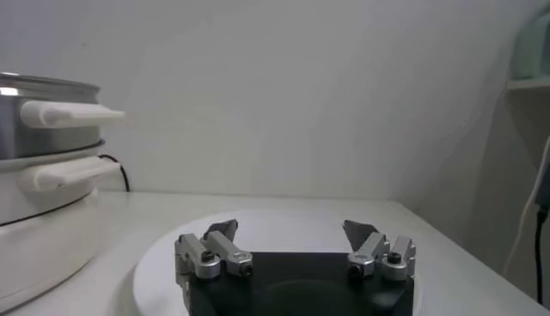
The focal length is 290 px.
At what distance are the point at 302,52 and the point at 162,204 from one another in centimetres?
42.9

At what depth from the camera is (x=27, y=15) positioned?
0.602m

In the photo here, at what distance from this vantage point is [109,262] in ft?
1.169

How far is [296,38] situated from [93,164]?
1.509ft

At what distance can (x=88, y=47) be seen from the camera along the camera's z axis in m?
0.612

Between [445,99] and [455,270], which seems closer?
[455,270]

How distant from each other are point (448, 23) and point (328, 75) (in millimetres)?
275

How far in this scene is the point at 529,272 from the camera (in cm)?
65.7

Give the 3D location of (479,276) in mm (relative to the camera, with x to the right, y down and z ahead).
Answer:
(265, 151, 372)

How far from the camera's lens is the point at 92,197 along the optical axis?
0.357 m

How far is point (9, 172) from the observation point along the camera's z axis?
0.803ft

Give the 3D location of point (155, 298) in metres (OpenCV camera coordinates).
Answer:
(-0.111, 0.124, 0.257)

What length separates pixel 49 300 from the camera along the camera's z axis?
0.282 m

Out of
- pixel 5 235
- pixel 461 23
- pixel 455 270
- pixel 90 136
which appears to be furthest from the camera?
pixel 461 23

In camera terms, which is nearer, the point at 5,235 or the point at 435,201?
the point at 5,235

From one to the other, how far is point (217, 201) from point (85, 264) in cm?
28.8

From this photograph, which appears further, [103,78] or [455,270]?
[103,78]

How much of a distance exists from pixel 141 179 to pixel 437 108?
0.691m

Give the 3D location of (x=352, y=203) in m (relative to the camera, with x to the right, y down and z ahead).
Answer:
(0.171, 0.095, 0.652)

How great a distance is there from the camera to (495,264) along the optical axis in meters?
0.724

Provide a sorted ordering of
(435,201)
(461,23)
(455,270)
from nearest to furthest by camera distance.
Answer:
(455,270) → (461,23) → (435,201)

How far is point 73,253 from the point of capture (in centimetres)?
31.2

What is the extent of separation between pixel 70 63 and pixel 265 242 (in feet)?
1.916
